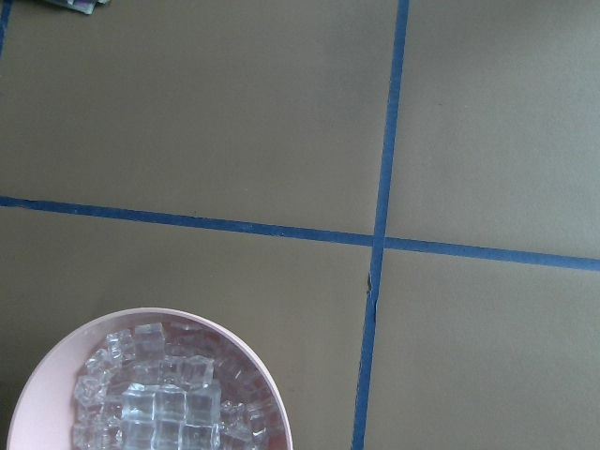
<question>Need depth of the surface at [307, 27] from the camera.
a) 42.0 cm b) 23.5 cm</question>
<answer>a) 42.0 cm</answer>
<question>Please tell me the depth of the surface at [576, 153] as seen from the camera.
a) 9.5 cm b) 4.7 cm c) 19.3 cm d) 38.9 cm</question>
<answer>d) 38.9 cm</answer>
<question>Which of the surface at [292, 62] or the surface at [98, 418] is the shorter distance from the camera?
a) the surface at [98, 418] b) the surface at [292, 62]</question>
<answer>a) the surface at [98, 418]</answer>
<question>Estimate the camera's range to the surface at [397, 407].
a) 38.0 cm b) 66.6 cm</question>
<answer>a) 38.0 cm</answer>
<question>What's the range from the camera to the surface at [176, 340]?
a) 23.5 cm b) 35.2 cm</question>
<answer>b) 35.2 cm</answer>
